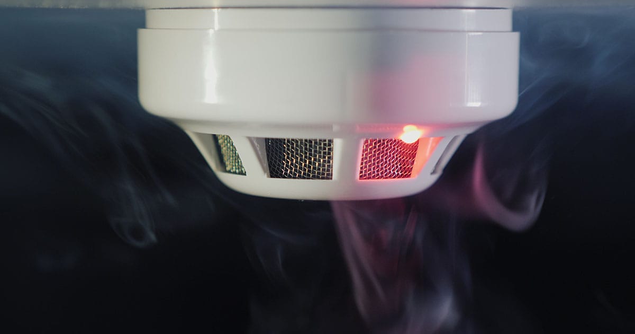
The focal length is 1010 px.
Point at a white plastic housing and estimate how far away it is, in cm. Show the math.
Pixel: (329, 85)
Edge pixels: (141, 85), (517, 85)
Span in pixels = 517 - 141 = 376 px
Physical span ≈ 9.4 cm
Distance = focal length · physical span / span in pixels = 1010 · 9.4 / 376 = 25.2 cm
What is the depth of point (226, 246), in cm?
35.9
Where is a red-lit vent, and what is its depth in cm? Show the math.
Pixel: (387, 159)
Edge pixels: (360, 164), (416, 154)
Span in pixels = √((416 - 360)² + (164 - 154)²) = 57 px
Physical span ≈ 1.6 cm
Distance = focal length · physical span / span in pixels = 1010 · 1.6 / 57 = 28.4 cm
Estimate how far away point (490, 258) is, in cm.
36.1
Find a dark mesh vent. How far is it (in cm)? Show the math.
Pixel: (299, 158)
Edge pixels: (266, 156), (332, 161)
Span in pixels = √((332 - 266)² + (161 - 156)²) = 66 px
Physical span ≈ 1.8 cm
Distance = focal length · physical span / span in pixels = 1010 · 1.8 / 66 = 27.5 cm
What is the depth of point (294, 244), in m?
0.363
